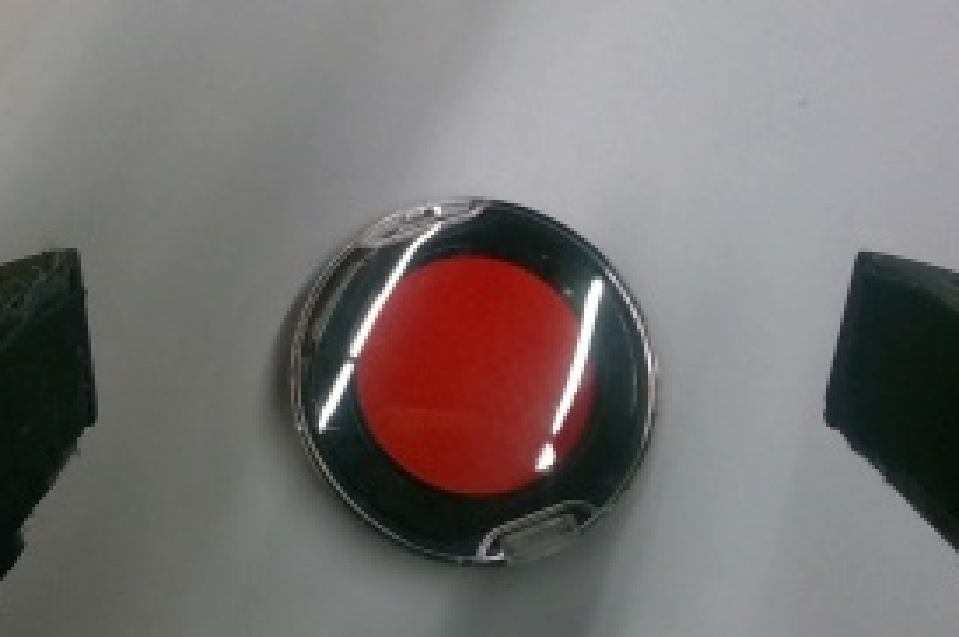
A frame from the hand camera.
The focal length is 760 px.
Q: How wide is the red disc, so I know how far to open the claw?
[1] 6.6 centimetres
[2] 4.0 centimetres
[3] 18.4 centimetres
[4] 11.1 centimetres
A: 2
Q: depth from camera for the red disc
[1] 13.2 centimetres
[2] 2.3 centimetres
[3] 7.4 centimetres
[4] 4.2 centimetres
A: 1
